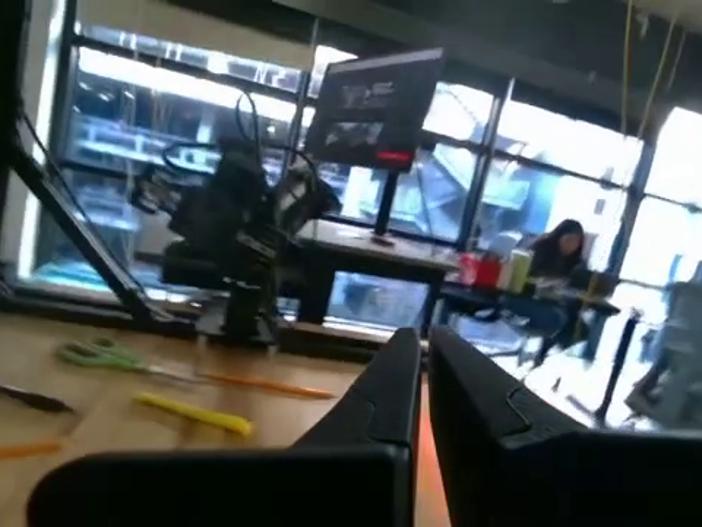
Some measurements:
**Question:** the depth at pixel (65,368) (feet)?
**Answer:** 1.9

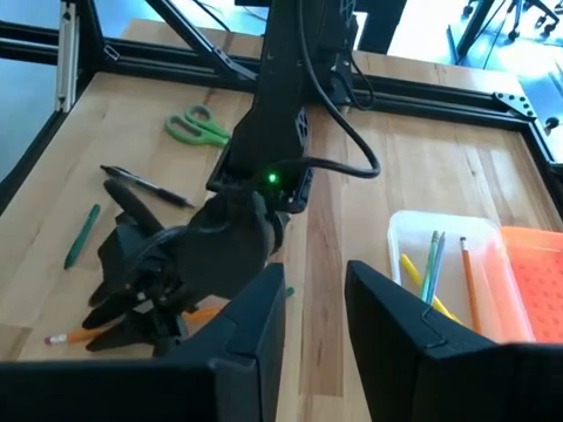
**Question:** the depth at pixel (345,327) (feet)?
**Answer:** 1.3

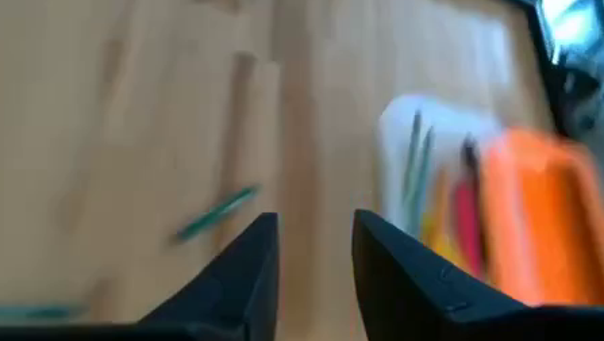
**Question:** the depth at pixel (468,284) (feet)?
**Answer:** 0.2

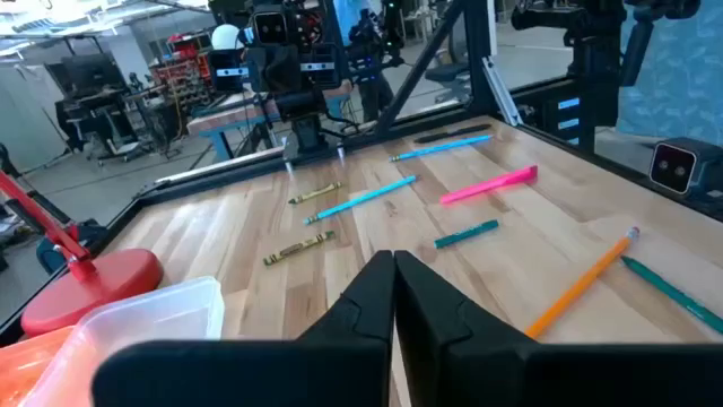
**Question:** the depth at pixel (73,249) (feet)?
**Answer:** 1.4

